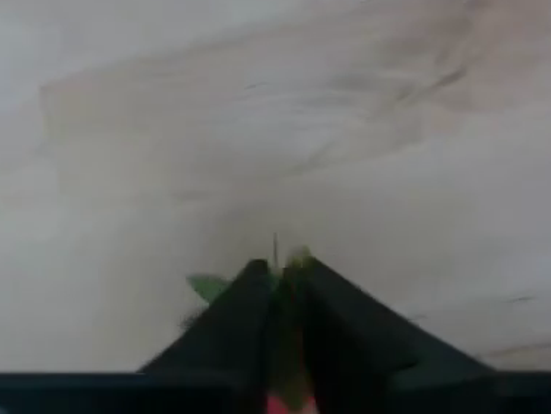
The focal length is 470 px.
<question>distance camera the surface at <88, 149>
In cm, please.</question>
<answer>I'd estimate 13.5 centimetres.</answer>
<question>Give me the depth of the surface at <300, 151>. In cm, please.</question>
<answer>It's about 13.4 centimetres away.</answer>
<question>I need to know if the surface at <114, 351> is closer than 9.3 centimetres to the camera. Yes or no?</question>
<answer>no</answer>
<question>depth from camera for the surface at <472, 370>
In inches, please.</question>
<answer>The depth is 2.3 inches.</answer>
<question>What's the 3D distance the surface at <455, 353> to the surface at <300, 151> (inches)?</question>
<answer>It comes to 3.1 inches.</answer>
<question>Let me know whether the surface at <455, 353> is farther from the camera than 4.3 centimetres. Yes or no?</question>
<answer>yes</answer>
